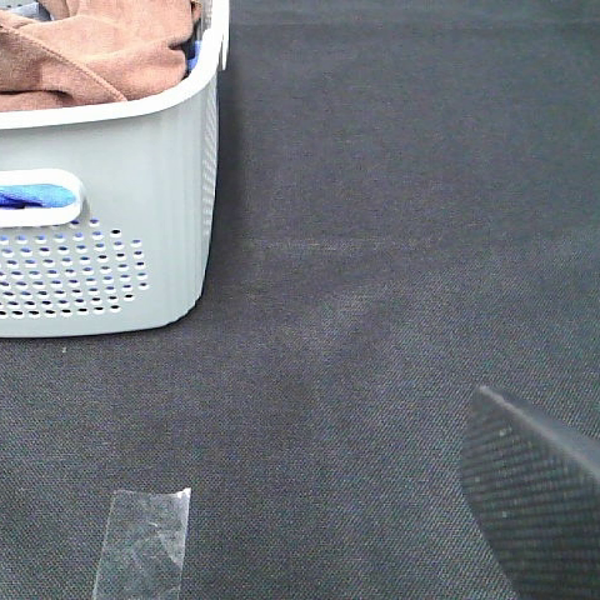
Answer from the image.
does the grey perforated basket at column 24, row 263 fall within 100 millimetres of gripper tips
nope

